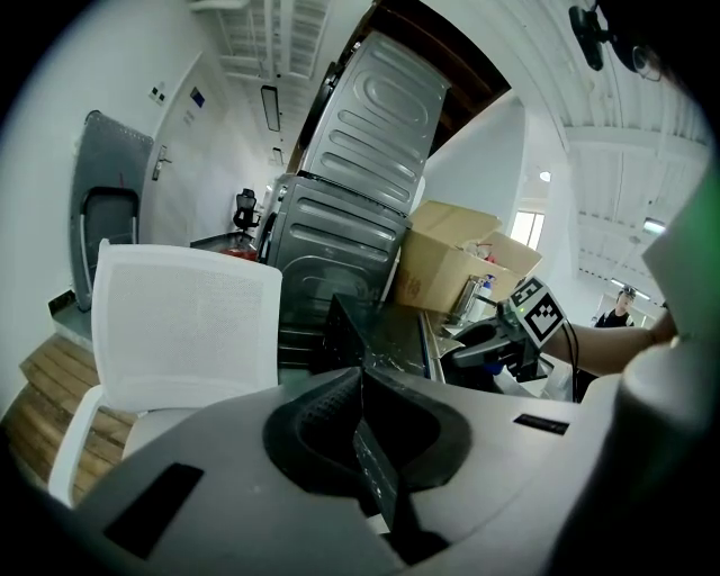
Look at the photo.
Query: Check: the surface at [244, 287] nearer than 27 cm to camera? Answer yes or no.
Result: No.
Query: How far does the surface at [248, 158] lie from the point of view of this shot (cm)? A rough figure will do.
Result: 271 cm.
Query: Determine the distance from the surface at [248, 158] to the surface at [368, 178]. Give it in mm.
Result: 3982 mm.
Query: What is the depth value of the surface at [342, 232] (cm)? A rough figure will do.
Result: 65 cm.
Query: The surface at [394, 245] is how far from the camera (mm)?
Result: 758 mm.
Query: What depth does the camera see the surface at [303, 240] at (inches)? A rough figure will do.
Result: 24 in.
